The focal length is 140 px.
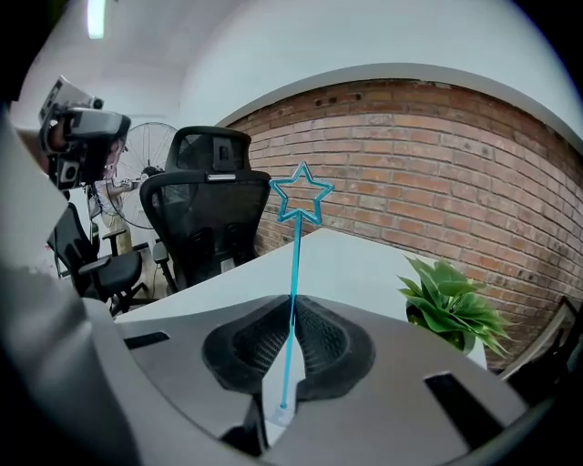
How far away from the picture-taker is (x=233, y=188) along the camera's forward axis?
1.615ft

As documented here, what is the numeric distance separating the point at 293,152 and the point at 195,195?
21.07 inches

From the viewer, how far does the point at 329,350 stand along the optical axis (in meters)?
0.069

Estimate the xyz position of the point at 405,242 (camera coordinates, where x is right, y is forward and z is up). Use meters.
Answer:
(0.472, 0.481, -0.048)

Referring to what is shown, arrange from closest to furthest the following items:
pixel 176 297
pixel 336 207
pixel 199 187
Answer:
pixel 176 297 → pixel 199 187 → pixel 336 207

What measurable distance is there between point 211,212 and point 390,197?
0.708m

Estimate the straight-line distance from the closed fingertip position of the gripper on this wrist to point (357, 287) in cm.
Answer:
27.9

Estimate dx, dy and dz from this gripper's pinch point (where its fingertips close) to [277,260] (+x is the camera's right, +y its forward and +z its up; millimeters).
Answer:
(-39, 304, -37)

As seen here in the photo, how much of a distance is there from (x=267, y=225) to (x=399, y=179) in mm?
805

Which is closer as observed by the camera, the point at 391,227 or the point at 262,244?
the point at 391,227

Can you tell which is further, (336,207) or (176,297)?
(336,207)

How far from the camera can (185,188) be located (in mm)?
370

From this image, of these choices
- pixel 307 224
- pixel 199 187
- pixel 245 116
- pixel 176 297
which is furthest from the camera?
pixel 245 116

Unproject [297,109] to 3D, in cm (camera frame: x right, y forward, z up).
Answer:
(2.6, 59.9, 65.1)

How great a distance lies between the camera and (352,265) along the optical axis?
39.8 centimetres

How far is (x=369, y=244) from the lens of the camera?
53.2 cm

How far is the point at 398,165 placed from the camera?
0.428 metres

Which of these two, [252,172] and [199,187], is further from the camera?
[252,172]

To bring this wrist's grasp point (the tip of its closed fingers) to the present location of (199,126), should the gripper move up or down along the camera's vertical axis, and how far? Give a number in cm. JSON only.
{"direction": "up", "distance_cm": 38.0}

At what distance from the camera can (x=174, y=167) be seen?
0.359 meters

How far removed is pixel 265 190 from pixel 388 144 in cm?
56.3

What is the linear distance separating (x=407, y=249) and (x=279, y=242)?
73.2 centimetres

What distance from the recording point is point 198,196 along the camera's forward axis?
1.355ft

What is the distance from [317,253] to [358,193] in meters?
0.327

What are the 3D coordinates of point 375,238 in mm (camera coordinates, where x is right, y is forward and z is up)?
(368, 556, -31)

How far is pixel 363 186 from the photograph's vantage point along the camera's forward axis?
536 millimetres

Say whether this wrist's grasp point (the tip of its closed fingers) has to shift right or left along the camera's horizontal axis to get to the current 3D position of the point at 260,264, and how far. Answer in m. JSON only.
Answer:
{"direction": "left", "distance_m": 0.084}
